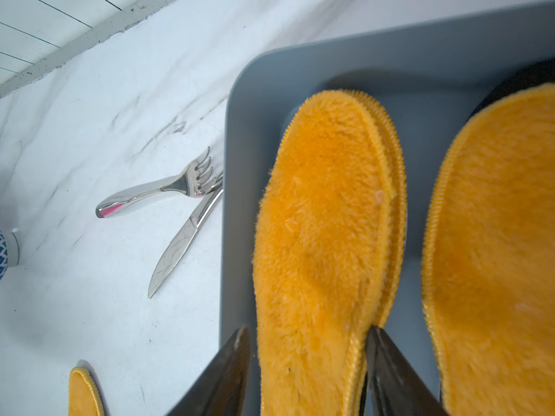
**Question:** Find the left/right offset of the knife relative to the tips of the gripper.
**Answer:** 111 millimetres left

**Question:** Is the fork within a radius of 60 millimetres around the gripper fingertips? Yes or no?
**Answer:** no

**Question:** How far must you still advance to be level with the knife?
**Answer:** 100 millimetres

